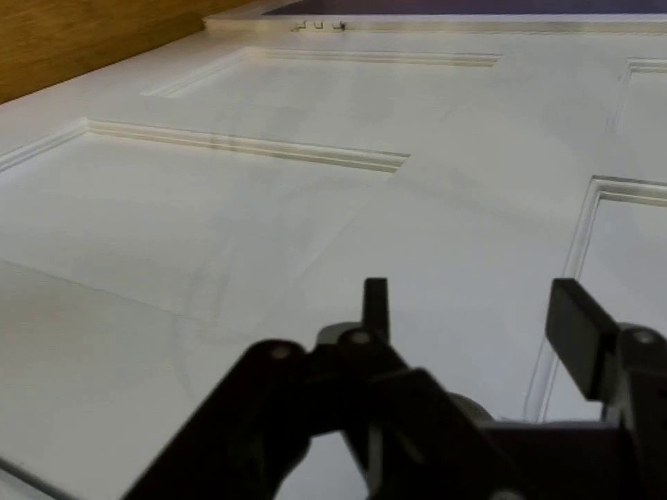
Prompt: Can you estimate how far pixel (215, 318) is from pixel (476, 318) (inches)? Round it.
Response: Just about 7 in.

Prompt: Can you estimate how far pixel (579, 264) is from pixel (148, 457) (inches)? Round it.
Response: Just about 12 in.

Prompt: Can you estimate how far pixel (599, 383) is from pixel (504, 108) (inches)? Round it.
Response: Just about 22 in.

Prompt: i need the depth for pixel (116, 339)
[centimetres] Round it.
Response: About 37 cm.

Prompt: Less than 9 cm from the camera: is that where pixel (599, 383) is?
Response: No

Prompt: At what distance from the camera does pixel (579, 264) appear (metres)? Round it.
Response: 0.37 m from the camera.

